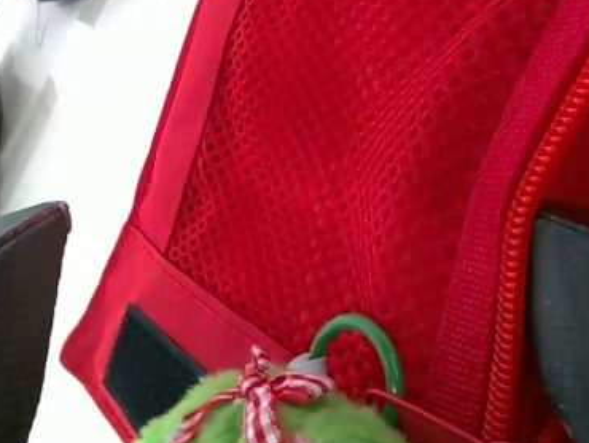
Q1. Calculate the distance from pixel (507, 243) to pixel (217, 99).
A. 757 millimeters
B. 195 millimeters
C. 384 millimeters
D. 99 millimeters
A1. D. 99 millimeters

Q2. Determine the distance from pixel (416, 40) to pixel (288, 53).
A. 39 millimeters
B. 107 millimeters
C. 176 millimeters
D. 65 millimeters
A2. A. 39 millimeters

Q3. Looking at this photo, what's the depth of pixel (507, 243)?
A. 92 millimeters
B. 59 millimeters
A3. A. 92 millimeters

